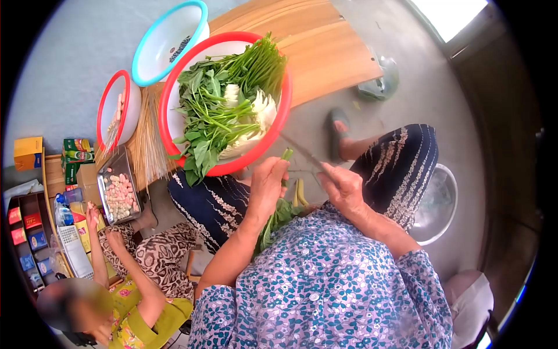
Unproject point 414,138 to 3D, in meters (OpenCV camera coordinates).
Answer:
(0.288, -0.072, 0.280)

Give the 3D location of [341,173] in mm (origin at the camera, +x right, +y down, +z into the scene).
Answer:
(117, -1, 303)

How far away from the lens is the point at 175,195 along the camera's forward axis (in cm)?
39.3

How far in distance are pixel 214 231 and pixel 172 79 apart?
43.5 centimetres

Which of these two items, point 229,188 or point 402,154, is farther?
point 229,188

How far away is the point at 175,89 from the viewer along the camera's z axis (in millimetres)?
431

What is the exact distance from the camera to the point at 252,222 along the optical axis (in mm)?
292

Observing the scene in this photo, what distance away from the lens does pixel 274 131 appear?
35.3 centimetres

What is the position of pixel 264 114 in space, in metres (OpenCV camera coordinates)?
(-0.023, -0.124, 0.360)

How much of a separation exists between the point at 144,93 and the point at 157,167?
0.345 m

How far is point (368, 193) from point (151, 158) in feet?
2.451

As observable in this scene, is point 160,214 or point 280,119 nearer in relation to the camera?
point 280,119

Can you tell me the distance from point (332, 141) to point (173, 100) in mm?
597

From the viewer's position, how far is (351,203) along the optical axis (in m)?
0.295

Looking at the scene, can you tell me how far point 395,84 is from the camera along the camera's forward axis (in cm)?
49.0

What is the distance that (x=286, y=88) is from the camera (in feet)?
1.106

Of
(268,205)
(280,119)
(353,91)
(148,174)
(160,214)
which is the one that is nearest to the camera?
(268,205)

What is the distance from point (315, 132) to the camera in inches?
29.19

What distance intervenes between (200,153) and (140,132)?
19.34 inches

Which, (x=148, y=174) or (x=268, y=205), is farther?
(x=148, y=174)

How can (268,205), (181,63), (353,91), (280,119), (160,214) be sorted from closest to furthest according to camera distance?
(268,205)
(280,119)
(181,63)
(353,91)
(160,214)

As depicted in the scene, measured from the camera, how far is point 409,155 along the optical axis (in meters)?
0.293

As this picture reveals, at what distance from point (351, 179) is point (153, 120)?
71.6 centimetres
